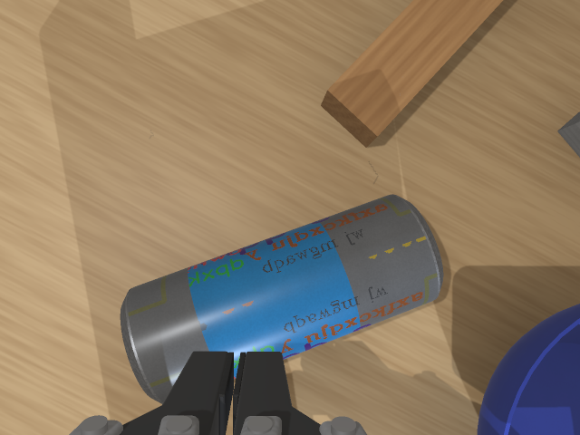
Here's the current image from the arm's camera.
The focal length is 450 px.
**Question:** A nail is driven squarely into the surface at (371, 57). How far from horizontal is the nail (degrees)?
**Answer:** about 90 degrees

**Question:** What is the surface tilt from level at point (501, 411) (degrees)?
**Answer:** about 86 degrees

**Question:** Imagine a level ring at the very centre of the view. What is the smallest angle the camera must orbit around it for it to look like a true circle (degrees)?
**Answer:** about 7 degrees

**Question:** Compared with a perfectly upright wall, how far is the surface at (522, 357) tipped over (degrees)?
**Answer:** about 8 degrees

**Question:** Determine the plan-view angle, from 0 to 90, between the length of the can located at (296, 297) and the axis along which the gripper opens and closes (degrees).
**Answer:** about 21 degrees

